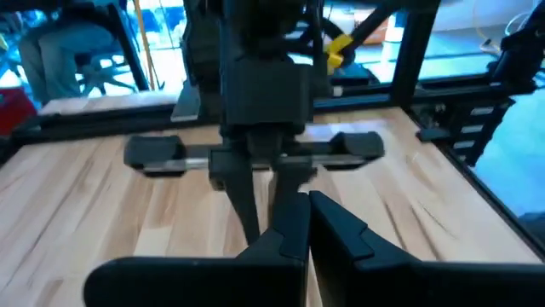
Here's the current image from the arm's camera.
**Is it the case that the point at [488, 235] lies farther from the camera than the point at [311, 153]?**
yes

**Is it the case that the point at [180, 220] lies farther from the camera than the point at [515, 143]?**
no

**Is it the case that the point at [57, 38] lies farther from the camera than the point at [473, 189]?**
yes

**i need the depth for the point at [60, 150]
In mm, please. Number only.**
486

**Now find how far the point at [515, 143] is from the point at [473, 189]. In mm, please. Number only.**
1452

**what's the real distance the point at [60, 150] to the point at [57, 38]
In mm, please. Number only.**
1700

